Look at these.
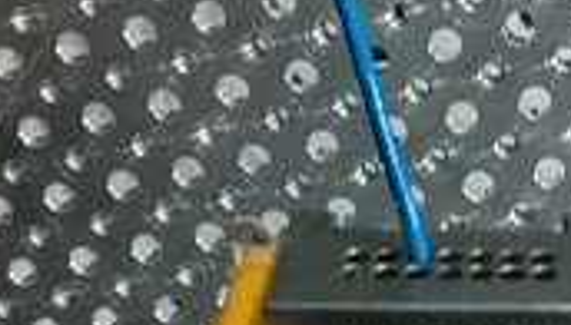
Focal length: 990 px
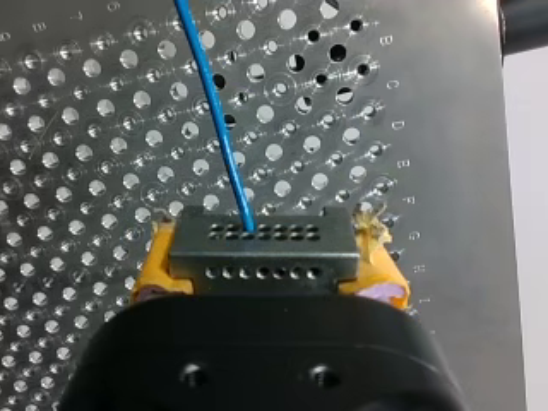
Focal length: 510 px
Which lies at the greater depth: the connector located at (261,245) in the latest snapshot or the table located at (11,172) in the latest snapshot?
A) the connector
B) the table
B) the table
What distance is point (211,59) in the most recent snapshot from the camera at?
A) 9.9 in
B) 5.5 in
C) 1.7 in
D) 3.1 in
A) 9.9 in
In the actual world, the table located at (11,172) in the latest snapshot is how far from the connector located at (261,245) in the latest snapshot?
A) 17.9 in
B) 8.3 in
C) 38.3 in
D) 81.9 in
B) 8.3 in
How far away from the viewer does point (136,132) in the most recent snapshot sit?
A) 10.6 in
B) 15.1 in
A) 10.6 in
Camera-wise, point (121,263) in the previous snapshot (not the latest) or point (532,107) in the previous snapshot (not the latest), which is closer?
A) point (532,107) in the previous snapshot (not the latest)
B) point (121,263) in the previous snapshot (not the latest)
A) point (532,107) in the previous snapshot (not the latest)
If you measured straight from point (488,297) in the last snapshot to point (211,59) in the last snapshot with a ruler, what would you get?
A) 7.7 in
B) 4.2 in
A) 7.7 in
